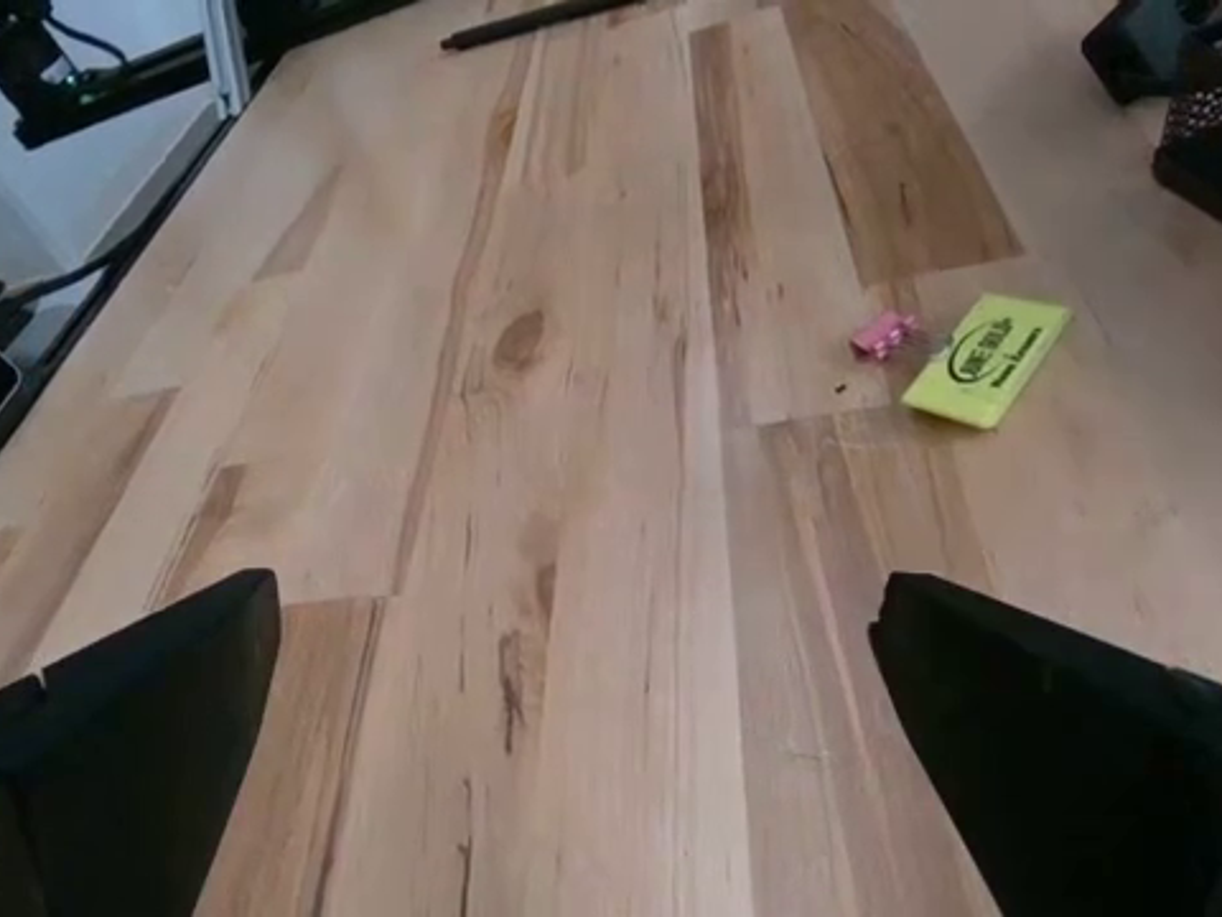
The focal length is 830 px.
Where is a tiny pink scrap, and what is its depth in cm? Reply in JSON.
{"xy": [894, 327], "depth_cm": 22.5}
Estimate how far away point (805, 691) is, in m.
0.172
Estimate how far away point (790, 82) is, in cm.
34.4
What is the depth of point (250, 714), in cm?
9.7
